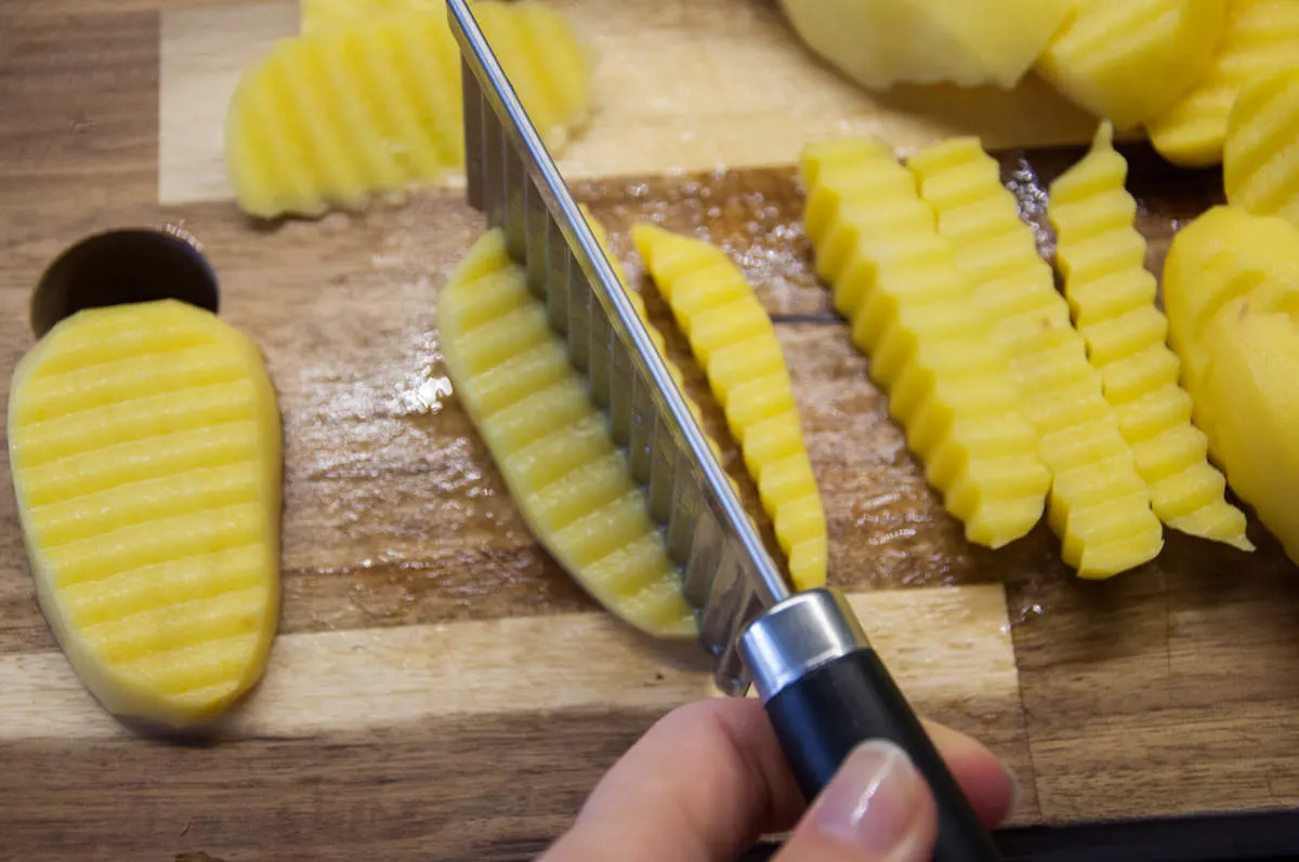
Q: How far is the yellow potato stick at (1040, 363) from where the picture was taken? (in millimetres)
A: Roughly 345 millimetres from the viewpoint.
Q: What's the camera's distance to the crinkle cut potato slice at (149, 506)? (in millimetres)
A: About 327 millimetres from the camera.
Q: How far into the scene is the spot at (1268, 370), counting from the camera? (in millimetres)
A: About 328 millimetres.
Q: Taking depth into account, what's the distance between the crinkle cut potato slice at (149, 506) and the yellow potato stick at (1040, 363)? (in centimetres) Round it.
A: My estimate is 17 centimetres.
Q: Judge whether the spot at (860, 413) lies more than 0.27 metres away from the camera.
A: Yes.
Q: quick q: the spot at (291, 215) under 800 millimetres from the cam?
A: Yes.
